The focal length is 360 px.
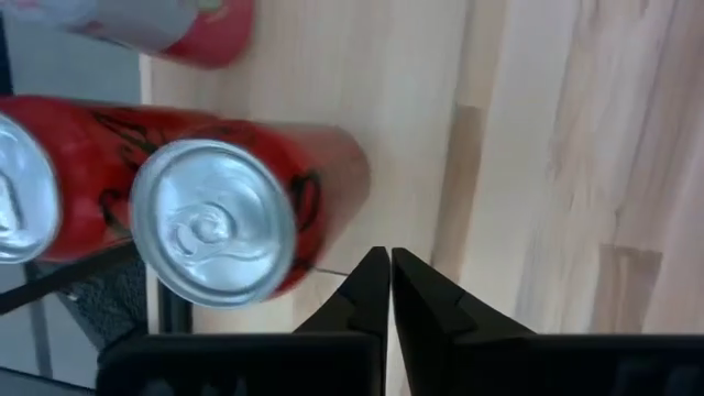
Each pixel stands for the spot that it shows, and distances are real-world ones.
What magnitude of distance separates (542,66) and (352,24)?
0.415 ft

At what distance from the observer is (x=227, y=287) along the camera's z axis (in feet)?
0.37

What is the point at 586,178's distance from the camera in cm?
23.7

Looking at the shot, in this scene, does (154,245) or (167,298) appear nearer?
(154,245)

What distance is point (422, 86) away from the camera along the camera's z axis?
20.3cm

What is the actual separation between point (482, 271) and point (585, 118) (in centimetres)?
12.4

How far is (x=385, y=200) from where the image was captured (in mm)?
220

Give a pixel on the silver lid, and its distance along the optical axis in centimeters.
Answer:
[215,220], 10.8 centimeters

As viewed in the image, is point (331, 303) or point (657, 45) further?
point (657, 45)

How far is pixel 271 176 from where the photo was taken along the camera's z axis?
0.341 feet

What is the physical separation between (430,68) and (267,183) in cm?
13.7

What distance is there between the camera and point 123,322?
2.318 ft

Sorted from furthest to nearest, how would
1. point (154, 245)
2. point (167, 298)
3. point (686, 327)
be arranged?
point (167, 298)
point (686, 327)
point (154, 245)

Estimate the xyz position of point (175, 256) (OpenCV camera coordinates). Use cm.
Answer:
(-5.8, 1.8, 11.4)

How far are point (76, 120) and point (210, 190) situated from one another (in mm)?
74

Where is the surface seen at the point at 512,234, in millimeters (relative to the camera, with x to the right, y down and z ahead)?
(112, 24, 253)

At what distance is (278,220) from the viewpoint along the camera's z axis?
0.11m

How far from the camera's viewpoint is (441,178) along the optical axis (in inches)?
8.33
